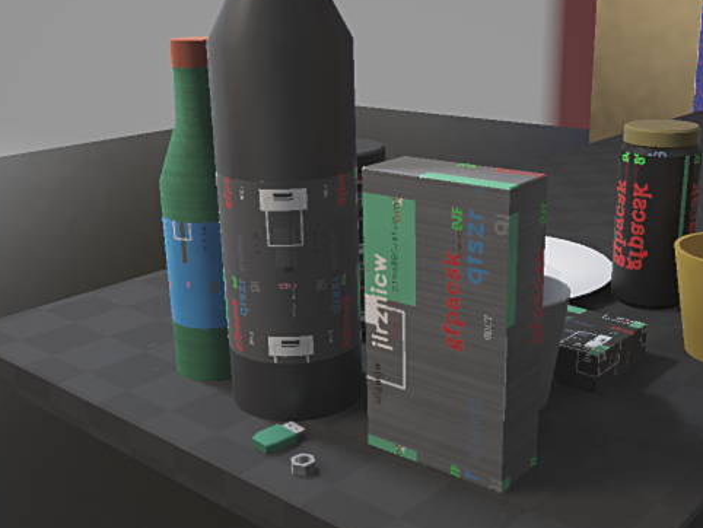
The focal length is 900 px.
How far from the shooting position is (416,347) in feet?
1.633

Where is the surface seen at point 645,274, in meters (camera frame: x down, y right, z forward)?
(0.009, 0.240, 0.730)

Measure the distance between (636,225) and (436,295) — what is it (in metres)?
0.311

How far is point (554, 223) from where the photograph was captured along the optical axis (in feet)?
3.307

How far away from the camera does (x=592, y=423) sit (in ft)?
1.831

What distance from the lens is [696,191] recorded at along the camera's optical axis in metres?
0.718

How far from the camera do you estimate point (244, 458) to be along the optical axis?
531 mm

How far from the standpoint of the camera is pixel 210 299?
0.617 meters

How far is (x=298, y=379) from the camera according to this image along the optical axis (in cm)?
56.5

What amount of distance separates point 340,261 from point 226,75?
0.426 feet

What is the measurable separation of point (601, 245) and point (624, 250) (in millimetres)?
187

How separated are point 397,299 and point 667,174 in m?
0.315

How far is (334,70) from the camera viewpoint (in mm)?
522

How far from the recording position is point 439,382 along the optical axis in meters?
0.493

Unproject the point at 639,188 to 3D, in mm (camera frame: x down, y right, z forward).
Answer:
(-60, 230, 715)

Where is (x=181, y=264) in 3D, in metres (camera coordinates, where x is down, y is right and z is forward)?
(0.001, -0.115, 0.613)
